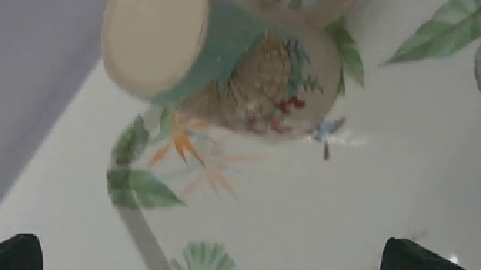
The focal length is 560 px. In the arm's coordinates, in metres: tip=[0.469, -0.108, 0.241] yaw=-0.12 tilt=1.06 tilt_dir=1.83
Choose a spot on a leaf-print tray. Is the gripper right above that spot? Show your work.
Leaf-print tray: pixel (468, 145)
Where the gripper would land: (426, 231)
Gap right in the picture: about 0.026 m
Gap up in the picture: about 0.050 m
Picture right, in the arm's axes = (cos(yaw), sin(yaw)) = (cos(-0.12), sin(-0.12)) = (0.993, -0.120)
Picture up, in the arm's axes = (-sin(yaw), cos(yaw)) = (0.120, 0.993)
Move = gap right * picture right + gap up * picture up = 0.026 * (0.993, -0.120) + 0.050 * (0.120, 0.993) = (0.032, 0.047) m
Goal = tip + move = (0.469, -0.108) + (0.032, 0.047) = (0.501, -0.061) m
Length of the move = sqrt(0.032^2 + 0.047^2) = 0.057 m
Lined up (within 0.02 m)? 0.057 >= 0.02, so no
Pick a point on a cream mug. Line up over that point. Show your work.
Cream mug: pixel (199, 42)
Where the gripper would land: (426, 231)
Gap right in the picture: about -0.068 m
Gap up in the picture: about 0.090 m
Picture right, in the arm's axes = (cos(yaw), sin(yaw)) = (cos(-0.12), sin(-0.12)) = (0.993, -0.120)
Picture up, in the arm's axes = (-sin(yaw), cos(yaw)) = (0.120, 0.993)
Move = gap right * picture right + gap up * picture up = -0.068 * (0.993, -0.120) + 0.090 * (0.120, 0.993) = (-0.057, 0.098) m
Goal = tip + move = (0.469, -0.108) + (-0.057, 0.098) = (0.412, -0.010) m
Length of the move = sqrt((-0.057)^2 + 0.098^2) = 0.113 m
Lined up before the move (within 0.02 m)? 0.113 >= 0.02, so no
